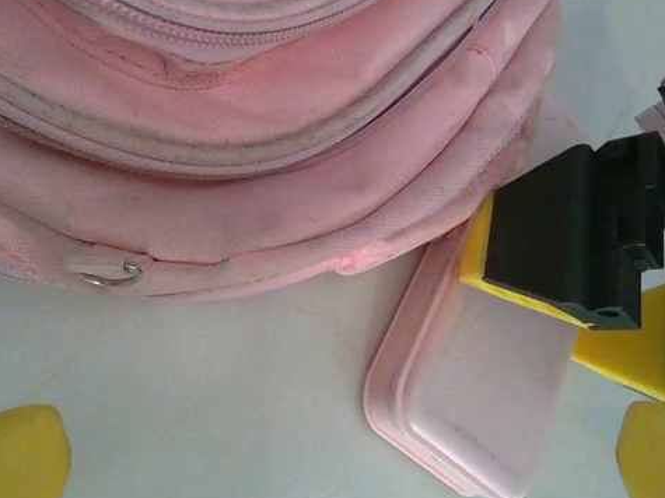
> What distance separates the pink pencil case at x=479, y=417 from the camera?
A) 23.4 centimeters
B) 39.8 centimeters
A
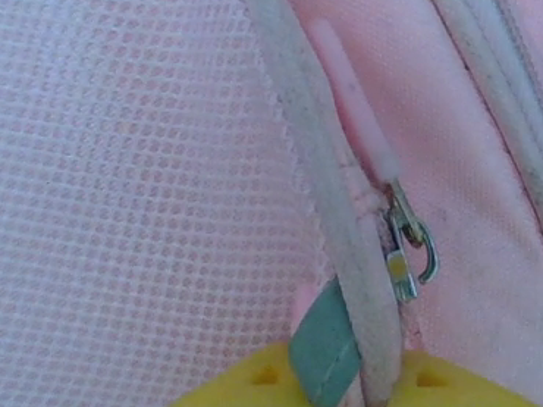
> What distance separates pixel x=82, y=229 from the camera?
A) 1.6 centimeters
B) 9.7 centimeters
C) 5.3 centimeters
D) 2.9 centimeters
B
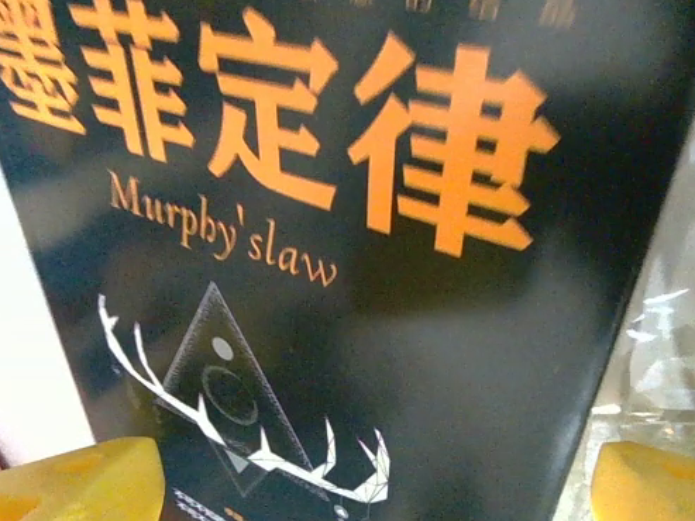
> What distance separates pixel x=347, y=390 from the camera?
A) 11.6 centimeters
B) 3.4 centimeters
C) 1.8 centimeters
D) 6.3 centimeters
A
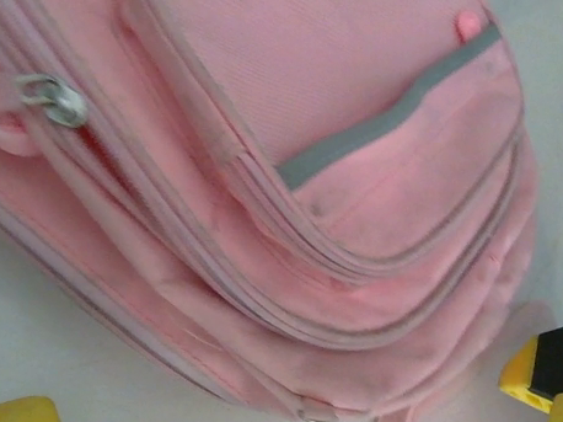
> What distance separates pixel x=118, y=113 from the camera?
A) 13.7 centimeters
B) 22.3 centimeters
A
